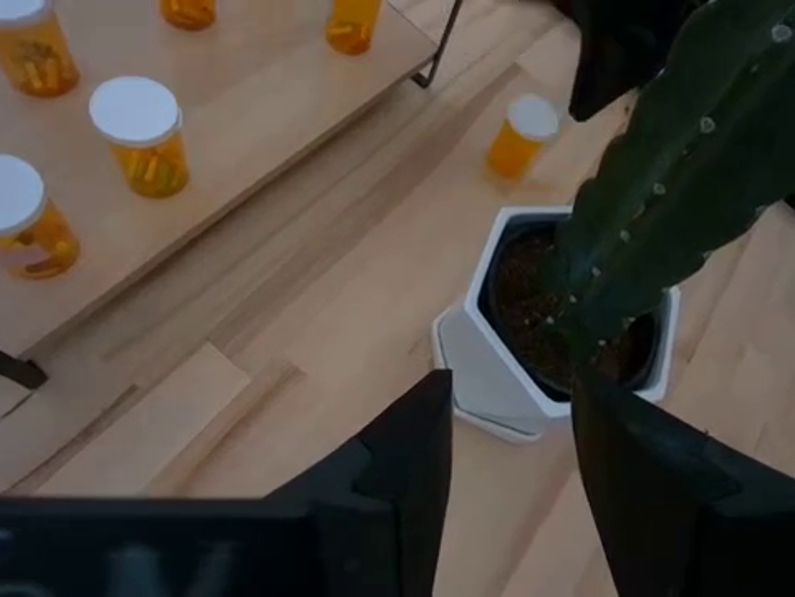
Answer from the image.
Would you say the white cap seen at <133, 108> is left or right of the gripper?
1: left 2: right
1
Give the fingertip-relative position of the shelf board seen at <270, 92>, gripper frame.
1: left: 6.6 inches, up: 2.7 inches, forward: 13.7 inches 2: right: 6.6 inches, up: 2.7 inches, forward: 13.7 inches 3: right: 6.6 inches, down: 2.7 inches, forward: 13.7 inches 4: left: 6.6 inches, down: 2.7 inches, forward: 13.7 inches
1
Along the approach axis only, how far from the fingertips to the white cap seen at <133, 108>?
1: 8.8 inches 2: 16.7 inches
1
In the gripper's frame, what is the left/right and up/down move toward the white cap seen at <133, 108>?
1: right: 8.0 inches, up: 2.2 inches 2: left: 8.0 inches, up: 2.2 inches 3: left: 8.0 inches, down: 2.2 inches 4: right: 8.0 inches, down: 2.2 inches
2
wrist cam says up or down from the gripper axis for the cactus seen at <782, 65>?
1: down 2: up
2
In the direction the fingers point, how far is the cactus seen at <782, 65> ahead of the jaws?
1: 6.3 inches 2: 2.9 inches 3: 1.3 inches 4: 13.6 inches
2
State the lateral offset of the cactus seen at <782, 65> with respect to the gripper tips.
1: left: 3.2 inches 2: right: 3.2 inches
2
